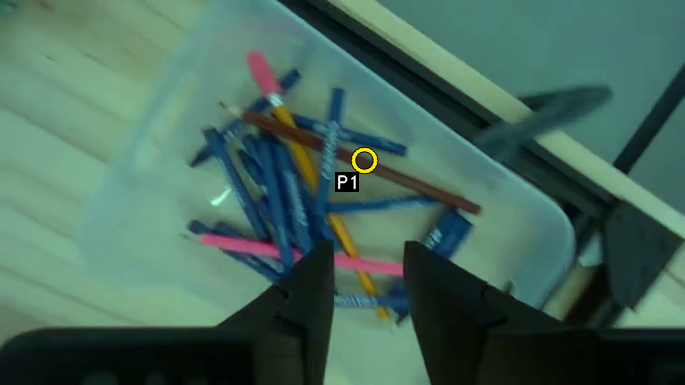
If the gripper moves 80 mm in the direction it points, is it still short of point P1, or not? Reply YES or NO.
YES

